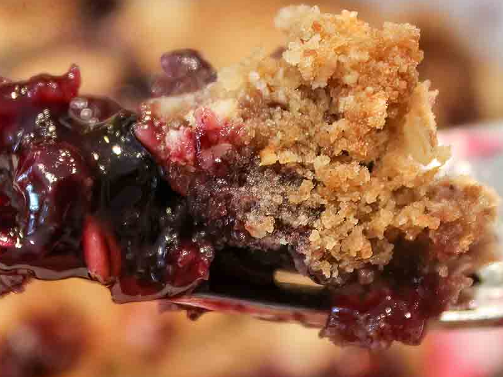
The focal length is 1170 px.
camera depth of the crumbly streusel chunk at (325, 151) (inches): 4.5
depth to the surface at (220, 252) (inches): 4.8
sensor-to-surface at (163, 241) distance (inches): 4.6
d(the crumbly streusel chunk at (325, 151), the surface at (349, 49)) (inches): 0.4
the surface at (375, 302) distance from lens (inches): 4.7
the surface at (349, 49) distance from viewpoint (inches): 4.4
